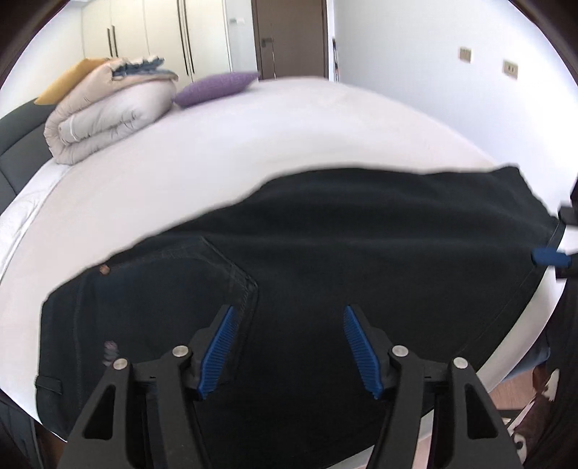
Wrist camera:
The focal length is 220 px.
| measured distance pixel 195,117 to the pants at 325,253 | 659 millimetres |
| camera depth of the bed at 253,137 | 361 millimetres |
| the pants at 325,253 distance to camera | 159 millimetres |
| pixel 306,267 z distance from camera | 152 millimetres |
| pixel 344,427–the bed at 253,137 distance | 411 millimetres |
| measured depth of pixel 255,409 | 96 millimetres |
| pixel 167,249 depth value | 167 millimetres |
